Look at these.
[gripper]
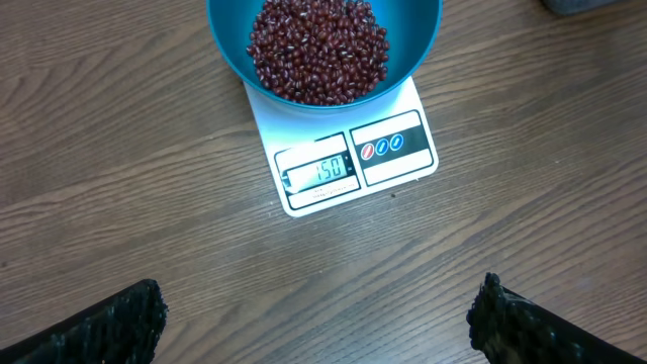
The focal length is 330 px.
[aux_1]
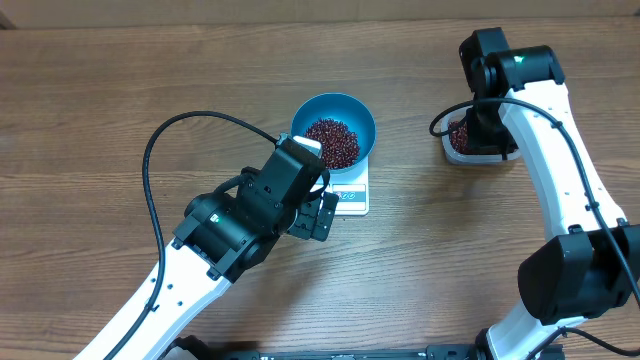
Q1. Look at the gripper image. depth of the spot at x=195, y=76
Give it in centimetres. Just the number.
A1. 32.8

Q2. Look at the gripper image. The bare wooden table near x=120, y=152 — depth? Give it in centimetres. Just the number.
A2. 31.9

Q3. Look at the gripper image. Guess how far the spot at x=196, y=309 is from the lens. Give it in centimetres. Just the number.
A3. 30.6

